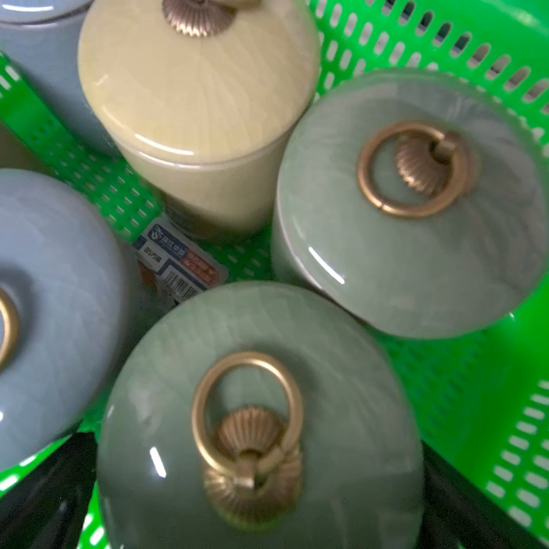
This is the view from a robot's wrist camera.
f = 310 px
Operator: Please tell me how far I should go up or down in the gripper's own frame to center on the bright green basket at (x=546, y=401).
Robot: Shift 0.022 metres down.
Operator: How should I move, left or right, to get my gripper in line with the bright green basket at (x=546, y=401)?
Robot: It's right for the bright green basket at (x=546, y=401).
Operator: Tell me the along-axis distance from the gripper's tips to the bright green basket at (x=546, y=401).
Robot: 0.038 metres ahead.
